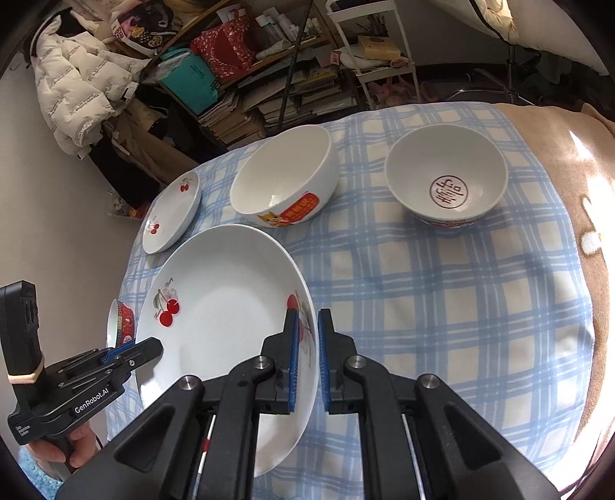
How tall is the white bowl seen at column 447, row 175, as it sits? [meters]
0.047 meters

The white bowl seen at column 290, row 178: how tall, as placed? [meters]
0.064 meters

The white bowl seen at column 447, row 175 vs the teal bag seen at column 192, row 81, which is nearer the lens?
the white bowl

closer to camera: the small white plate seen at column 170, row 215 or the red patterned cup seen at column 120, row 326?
the red patterned cup

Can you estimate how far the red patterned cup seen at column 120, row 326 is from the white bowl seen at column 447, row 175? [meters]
0.521 meters

